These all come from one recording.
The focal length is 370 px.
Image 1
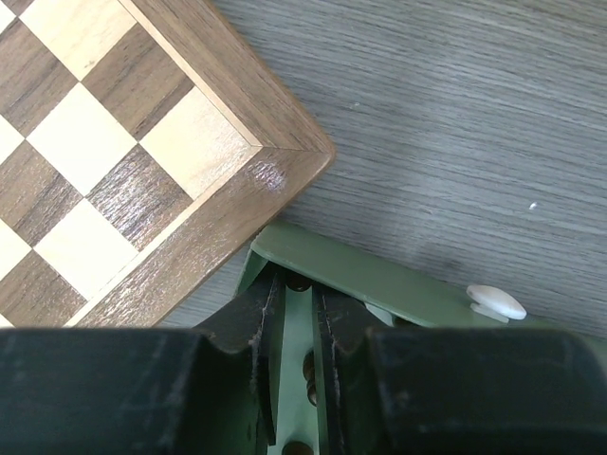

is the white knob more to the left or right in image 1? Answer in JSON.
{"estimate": "right"}
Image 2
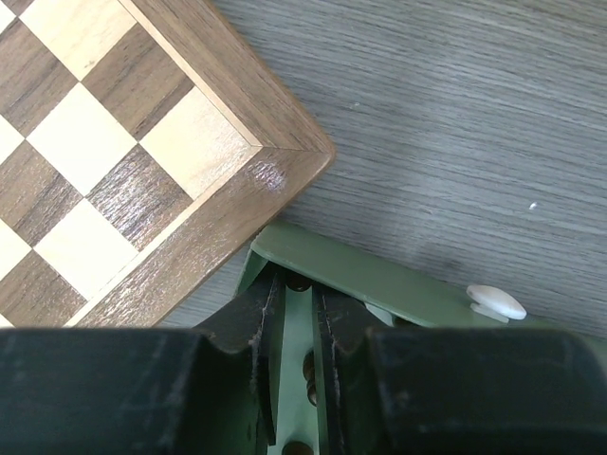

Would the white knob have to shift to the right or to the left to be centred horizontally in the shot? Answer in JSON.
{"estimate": "left"}
